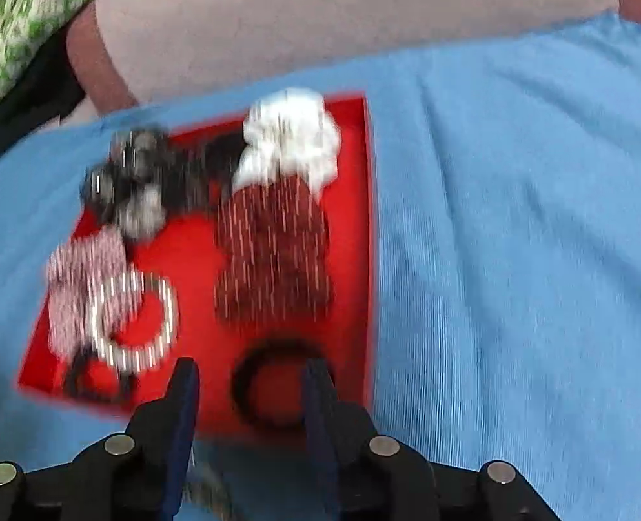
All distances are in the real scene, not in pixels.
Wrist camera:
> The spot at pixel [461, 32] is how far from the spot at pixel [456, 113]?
6.2 in
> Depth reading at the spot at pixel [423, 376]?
7.7 in
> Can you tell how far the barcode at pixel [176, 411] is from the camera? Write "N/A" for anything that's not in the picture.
N/A
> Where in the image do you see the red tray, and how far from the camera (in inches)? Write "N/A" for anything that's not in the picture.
[358, 234], 9.8 in
